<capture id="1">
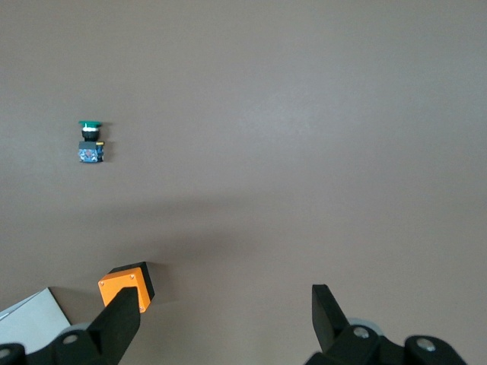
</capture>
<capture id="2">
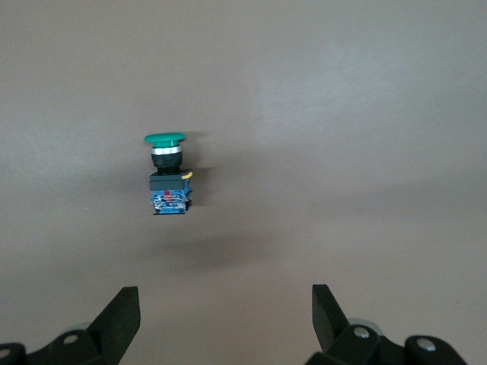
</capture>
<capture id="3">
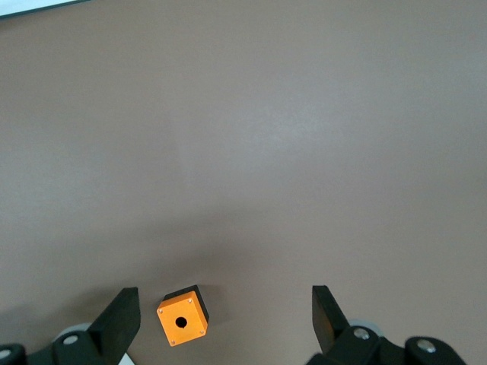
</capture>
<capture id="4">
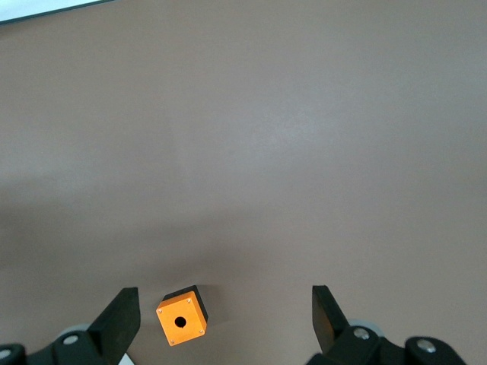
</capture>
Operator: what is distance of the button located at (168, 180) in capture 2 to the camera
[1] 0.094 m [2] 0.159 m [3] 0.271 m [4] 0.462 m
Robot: [3]
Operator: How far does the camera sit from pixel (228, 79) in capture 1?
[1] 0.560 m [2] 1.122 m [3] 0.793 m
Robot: [1]
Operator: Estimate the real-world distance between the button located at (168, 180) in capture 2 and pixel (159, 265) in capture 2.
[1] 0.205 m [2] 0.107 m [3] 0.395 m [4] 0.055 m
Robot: [2]
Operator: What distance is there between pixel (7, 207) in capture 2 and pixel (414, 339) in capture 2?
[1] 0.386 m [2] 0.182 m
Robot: [1]
